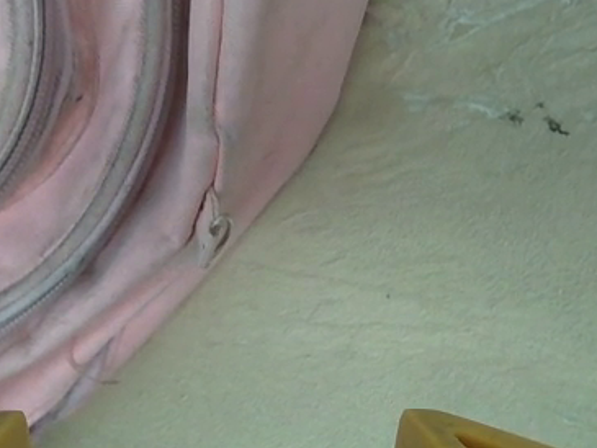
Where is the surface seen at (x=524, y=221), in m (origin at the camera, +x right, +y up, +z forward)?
(0.053, 0.001, 0.160)

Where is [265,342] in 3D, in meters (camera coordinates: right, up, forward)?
(-0.010, -0.034, 0.182)

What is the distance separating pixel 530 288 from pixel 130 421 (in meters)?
0.12

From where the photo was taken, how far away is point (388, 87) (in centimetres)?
17.4

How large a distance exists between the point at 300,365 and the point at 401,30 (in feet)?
0.31

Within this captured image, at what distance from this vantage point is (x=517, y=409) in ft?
0.52

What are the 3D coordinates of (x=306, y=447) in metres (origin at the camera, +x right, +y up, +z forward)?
(0.002, -0.060, 0.176)

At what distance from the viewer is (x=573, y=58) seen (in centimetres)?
15.9

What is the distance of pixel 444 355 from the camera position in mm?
164

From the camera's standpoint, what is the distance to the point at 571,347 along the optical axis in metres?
0.15

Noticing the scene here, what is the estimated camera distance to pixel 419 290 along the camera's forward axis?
16.8 cm

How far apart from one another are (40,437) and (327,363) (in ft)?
0.35

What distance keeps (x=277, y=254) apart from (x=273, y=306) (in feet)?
0.05

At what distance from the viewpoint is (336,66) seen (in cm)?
16.8

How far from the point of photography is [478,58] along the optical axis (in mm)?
167

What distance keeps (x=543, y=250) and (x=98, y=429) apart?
143 millimetres

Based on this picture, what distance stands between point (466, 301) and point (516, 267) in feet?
0.05

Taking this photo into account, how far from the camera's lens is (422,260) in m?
0.17
